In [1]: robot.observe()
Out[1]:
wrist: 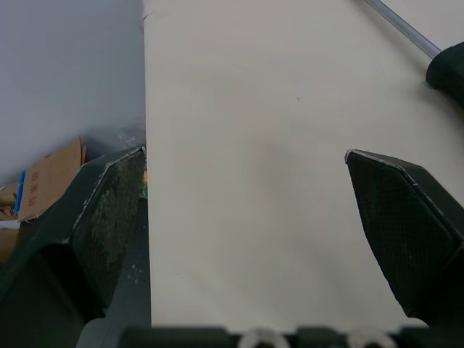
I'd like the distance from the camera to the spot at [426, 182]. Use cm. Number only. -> 6.8
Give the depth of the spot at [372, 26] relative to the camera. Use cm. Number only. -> 18.0
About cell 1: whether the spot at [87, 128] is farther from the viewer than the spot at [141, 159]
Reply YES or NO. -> YES
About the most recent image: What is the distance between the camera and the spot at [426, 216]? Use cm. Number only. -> 6.2
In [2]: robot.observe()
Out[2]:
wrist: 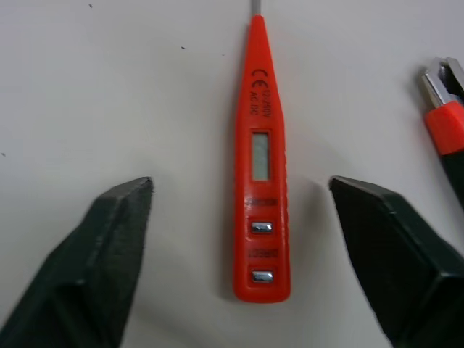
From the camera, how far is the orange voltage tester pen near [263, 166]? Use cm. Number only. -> 9.5
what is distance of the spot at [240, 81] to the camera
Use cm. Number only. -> 10.8
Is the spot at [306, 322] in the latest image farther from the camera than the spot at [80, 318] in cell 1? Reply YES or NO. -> YES
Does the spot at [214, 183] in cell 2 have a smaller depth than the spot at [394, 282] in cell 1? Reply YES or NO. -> NO
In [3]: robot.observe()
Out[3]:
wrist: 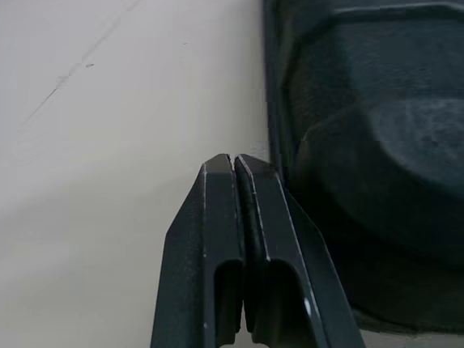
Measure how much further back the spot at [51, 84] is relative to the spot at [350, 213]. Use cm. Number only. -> 14.5
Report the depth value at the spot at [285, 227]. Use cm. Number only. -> 6.2
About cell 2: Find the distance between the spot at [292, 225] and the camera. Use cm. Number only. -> 9.8
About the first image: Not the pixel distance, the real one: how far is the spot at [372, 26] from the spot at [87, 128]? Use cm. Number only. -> 88.1
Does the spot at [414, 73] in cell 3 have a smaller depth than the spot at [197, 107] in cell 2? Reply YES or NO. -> YES
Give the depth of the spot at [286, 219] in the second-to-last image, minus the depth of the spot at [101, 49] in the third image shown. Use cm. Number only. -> -13.6
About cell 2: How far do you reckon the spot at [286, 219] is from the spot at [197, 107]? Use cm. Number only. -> 5.1
